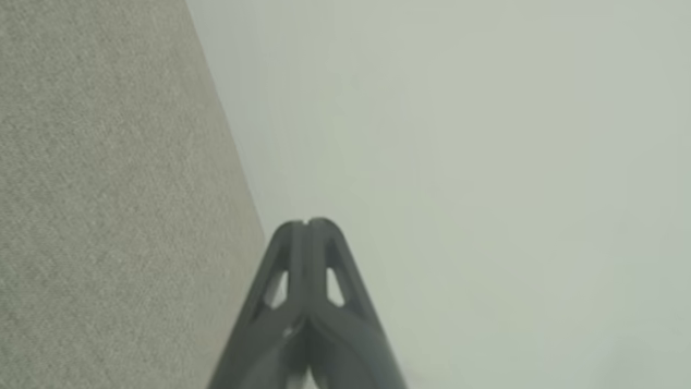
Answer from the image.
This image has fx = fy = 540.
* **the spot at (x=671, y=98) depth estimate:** 650 mm
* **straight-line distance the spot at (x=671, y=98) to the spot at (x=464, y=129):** 248 mm
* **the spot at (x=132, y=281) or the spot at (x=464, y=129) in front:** the spot at (x=132, y=281)
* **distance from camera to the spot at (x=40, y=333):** 196 mm
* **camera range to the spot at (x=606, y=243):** 775 mm
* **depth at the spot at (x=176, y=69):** 350 mm
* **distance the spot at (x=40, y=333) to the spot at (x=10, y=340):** 15 mm
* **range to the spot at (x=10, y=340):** 182 mm
